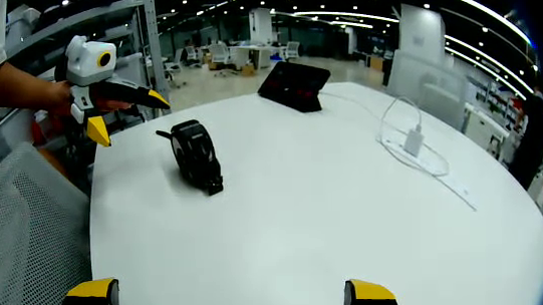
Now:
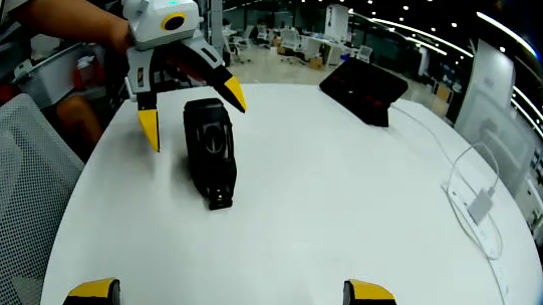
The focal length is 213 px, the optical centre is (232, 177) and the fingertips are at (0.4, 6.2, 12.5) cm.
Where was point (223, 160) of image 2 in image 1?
[208, 159]
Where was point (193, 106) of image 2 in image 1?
[178, 128]
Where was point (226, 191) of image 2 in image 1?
[216, 180]
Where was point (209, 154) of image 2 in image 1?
[201, 156]
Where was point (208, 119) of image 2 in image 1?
[193, 133]
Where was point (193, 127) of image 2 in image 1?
[184, 141]
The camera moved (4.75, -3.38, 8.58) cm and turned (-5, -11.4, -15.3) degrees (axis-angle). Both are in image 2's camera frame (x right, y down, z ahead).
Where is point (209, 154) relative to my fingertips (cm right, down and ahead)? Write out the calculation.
Same point in image 1: (201, 156)
Lens distortion: small
Without the rotation = (201, 156) rotated by (5, 11.4, 15.3) degrees = (252, 135)
Shift in x = 252 - 209 = 43 px
Pixels from centre = 252 - 232 = 20 px
Depth = (focal length × move right - pixels from centre × move ahead) / shift = (213 × 4.75 - 20 × 8.58) / 43 = (1011.75 - 171.6) / 43 = 840.15 / 43 = 19.5 cm
Right of the camera = (x - centre x) × depth / focal length = (209 - 232) × 19.5 / 213 = -2.1 cm
Down from the camera = (y - centre y) × depth / focal length = (154 - 177) × 19.5 / 213 = -2.1 cm
From the fingertips = (right, down, depth) - fingertips = (-2.1, -2.1, 19.5) - (0.4, 6.2, 12.5) = (-2.5, -8.3, 7.0) cm
Between the fingers? no
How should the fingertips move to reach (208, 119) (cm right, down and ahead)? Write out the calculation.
Same point in image 1: (193, 133)
Lens distortion: small
Without the rotation = (193, 133) rotated by (5, 11.4, 15.3) degrees = (251, 111)
Shift in x = 251 - 208 = 43 px
Pixels from centre = 251 - 232 = 19 px
Depth = (focal length × move right - pixels from centre × move ahead) / shift = (213 × 4.75 - 19 × 8.58) / 43 = (1011.75 - 163.02) / 43 = 848.73 / 43 = 19.7 cm
Right of the camera ≈ -2.3 cm
Down from the camera ≈ -5.5 cm
From the fingertips = (right, down, depth) - fingertips = (-2.3, -5.5, 19.7) - (0.4, 6.2, 12.5) = (-2.7, -11.7, 7.2) cm
Between the fingers? no
